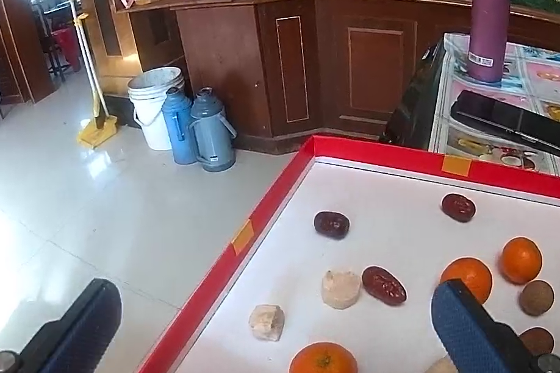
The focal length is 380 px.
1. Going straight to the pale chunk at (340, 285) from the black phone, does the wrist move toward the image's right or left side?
left
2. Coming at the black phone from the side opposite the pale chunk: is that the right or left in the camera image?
right
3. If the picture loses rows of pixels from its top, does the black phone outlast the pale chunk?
no
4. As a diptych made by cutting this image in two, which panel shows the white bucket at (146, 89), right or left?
left
